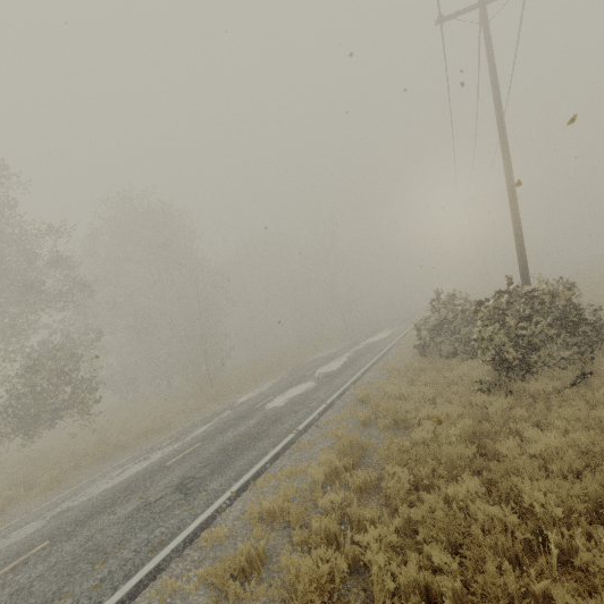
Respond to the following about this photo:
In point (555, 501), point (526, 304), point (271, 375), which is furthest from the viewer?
point (271, 375)

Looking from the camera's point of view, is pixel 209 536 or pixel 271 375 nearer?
pixel 209 536

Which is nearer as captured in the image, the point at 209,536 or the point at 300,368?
the point at 209,536

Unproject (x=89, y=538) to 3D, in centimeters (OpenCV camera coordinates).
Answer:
(-453, 501, 778)

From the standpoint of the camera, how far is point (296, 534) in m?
6.09

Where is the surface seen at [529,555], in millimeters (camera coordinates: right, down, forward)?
(2823, 3156, 4821)

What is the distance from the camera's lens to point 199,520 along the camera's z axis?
7.48 m

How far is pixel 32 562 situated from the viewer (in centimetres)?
740

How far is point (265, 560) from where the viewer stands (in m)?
5.91

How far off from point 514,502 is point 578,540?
0.96m

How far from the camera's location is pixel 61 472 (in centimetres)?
1409

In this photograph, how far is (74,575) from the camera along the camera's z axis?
21.6 ft

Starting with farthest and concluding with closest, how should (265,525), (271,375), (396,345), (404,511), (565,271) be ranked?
(565,271)
(271,375)
(396,345)
(265,525)
(404,511)

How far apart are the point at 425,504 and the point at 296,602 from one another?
7.35 ft

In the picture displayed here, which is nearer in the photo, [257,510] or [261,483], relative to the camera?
[257,510]

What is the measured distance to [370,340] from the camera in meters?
27.5

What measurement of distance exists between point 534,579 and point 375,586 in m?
1.78

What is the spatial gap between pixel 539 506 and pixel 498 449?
7.57 feet

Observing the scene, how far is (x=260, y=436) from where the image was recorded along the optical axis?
11.7 m

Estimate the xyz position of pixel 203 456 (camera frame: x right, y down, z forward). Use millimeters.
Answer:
(-2985, 4661, 11077)

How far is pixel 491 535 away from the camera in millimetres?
4928

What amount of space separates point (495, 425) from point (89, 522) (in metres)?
9.46
